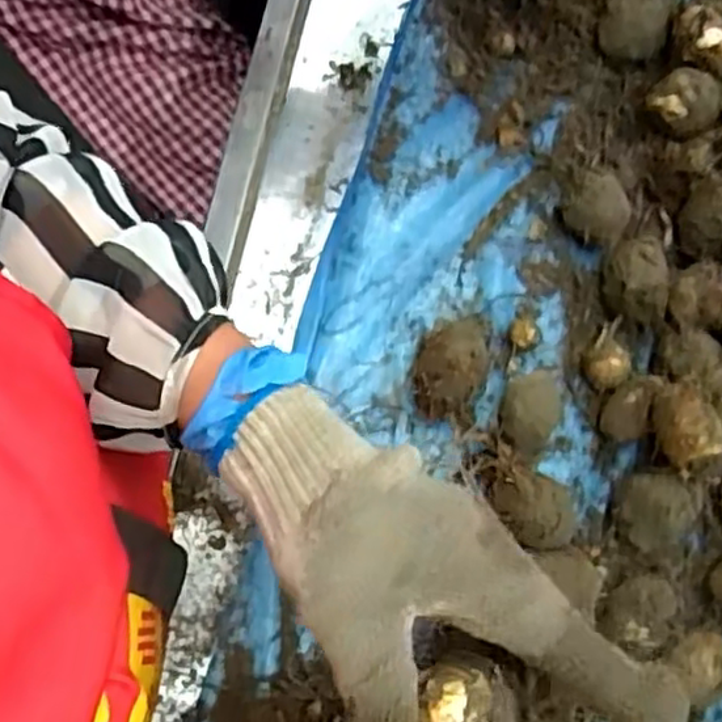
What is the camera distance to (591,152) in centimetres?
54.8

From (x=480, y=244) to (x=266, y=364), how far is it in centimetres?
26.0

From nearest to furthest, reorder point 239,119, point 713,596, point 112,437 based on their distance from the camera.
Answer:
point 112,437
point 713,596
point 239,119

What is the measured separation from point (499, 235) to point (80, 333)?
297 millimetres

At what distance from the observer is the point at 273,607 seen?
1.499 feet

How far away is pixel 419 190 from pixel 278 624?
281 mm

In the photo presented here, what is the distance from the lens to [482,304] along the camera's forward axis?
51.9cm

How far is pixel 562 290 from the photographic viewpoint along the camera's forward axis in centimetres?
52.7

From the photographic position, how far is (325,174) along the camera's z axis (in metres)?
0.539

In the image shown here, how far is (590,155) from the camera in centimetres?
54.7

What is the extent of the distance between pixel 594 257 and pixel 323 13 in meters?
0.236

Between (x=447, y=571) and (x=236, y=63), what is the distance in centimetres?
44.3

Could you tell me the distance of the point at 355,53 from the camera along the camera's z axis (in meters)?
0.565

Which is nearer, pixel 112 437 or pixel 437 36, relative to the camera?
pixel 112 437

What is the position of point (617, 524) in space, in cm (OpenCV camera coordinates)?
(14.7, 9.6, 47.3)

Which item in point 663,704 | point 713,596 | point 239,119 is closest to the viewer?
point 663,704

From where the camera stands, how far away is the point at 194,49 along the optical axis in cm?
58.7

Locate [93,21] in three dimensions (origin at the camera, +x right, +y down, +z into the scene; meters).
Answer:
(-0.178, -0.221, 0.566)

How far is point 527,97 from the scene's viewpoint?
0.558 meters

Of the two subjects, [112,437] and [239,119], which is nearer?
[112,437]

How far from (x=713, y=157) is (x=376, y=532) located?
1.186 ft

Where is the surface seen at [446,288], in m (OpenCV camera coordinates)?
(0.052, -0.042, 0.525)
